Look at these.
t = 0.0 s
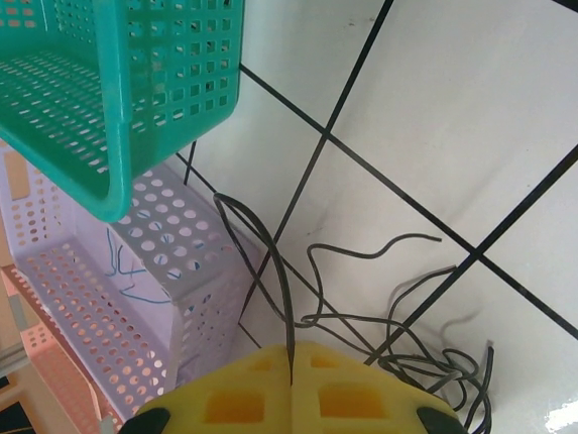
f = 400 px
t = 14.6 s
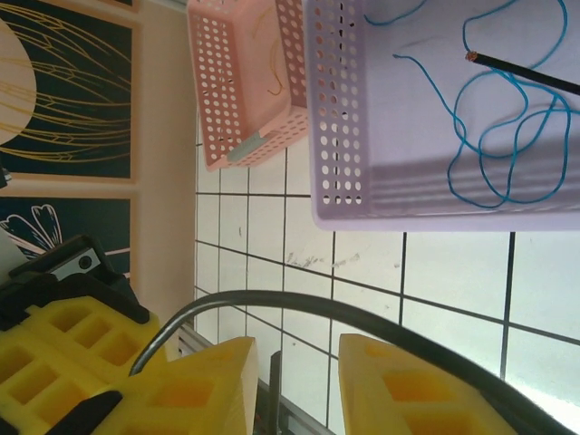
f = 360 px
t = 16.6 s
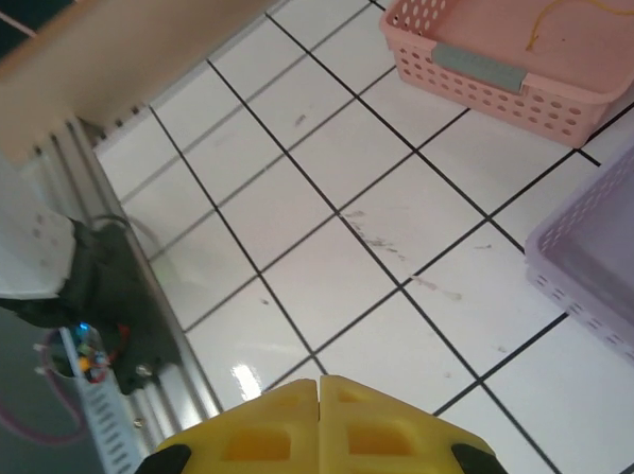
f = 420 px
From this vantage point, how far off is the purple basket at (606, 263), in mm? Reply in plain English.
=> The depth is 334 millimetres.
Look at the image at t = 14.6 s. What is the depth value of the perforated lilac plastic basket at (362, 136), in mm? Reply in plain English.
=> It's about 388 millimetres away.
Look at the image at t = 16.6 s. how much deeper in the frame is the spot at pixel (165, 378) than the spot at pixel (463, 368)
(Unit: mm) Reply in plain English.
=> The spot at pixel (165, 378) is farther by 71 millimetres.
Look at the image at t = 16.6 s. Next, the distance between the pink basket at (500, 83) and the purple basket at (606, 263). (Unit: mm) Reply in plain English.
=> 166 millimetres
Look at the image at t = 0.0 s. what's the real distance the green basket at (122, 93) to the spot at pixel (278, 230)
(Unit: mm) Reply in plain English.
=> My estimate is 147 millimetres.
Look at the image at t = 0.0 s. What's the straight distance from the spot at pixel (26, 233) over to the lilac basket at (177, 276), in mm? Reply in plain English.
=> Best guess: 366 millimetres.
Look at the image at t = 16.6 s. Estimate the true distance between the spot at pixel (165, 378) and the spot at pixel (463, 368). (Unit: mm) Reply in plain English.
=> Approximately 281 millimetres.
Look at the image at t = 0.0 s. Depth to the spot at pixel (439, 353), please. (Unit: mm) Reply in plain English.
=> The spot at pixel (439, 353) sits about 223 millimetres away.
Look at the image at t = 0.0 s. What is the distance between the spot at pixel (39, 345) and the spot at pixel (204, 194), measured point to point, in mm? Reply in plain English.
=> 583 millimetres
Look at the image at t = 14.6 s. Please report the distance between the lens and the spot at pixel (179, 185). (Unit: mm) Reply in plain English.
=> The spot at pixel (179, 185) sits about 815 millimetres away.
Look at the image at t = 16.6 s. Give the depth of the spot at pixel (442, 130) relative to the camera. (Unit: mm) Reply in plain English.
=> The depth is 424 millimetres.
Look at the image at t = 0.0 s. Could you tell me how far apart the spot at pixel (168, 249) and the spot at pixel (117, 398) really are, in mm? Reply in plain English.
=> Around 246 millimetres.
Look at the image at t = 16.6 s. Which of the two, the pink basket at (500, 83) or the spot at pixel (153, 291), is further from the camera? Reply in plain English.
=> My answer is the spot at pixel (153, 291).
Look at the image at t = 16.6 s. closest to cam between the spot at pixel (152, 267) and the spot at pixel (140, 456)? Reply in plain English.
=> The spot at pixel (140, 456).
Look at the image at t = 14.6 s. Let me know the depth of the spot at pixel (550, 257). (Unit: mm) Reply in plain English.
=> 268 millimetres.
